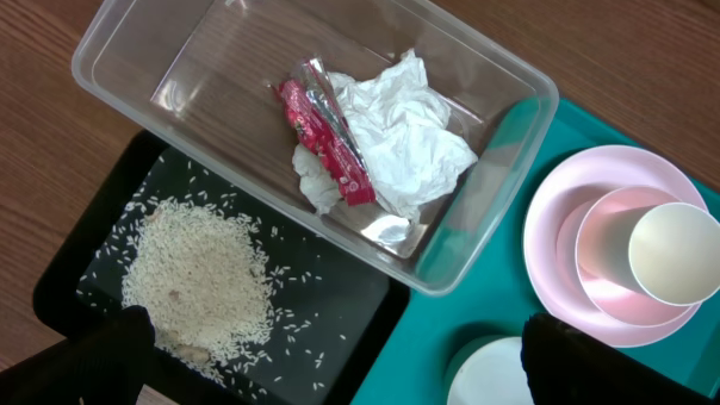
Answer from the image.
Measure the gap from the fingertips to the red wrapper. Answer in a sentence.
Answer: From the end effector fingertips to the red wrapper it is 24 centimetres.
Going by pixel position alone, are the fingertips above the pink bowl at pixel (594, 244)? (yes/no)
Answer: No.
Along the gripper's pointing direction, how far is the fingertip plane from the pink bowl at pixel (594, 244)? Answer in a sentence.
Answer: Looking down the gripper's axis, the fingertips are behind the pink bowl by 20 centimetres.
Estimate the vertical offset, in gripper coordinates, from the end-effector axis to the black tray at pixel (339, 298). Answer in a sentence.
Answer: The TCP, moving up or down in the end effector's frame to center on the black tray at pixel (339, 298), needs to go 18 centimetres down.
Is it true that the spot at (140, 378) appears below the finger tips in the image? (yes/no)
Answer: Yes.
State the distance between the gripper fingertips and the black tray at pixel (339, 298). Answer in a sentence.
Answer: Distance from the claw tips to the black tray is estimated at 28 centimetres.
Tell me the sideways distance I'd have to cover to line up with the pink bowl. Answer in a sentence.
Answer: I need to move sideways to line up with the pink bowl, and the move is 21 centimetres to the right.
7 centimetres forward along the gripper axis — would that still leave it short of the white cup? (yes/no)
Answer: yes
